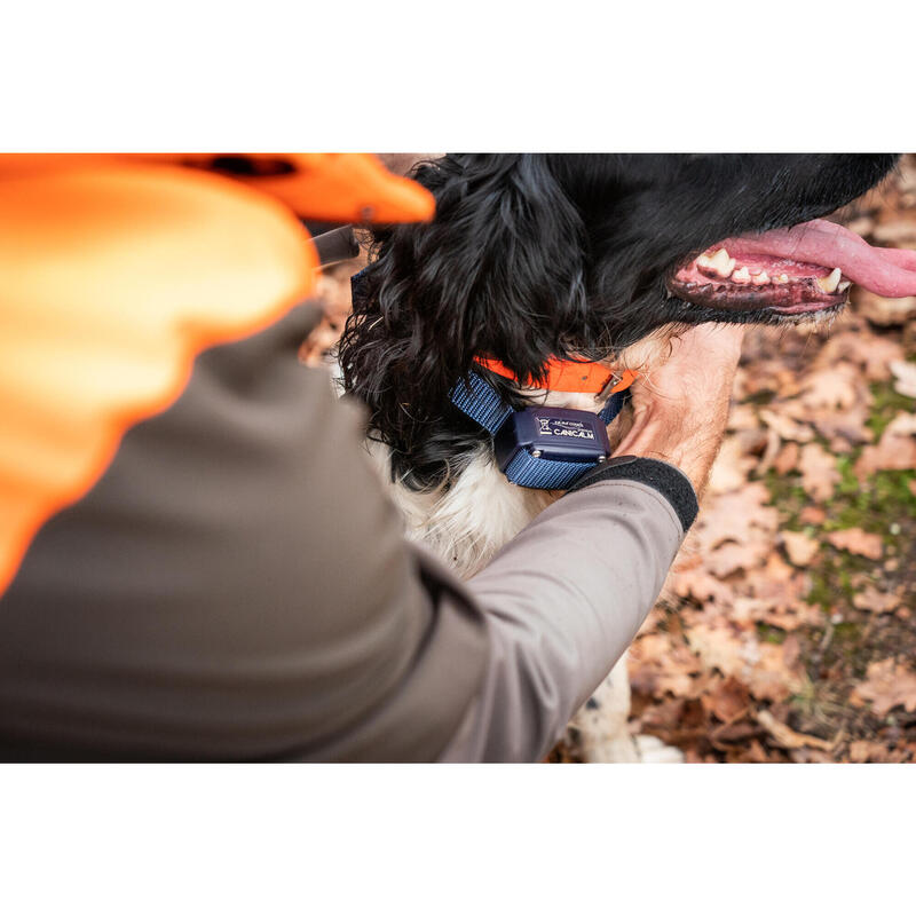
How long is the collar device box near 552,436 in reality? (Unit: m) 0.078 m
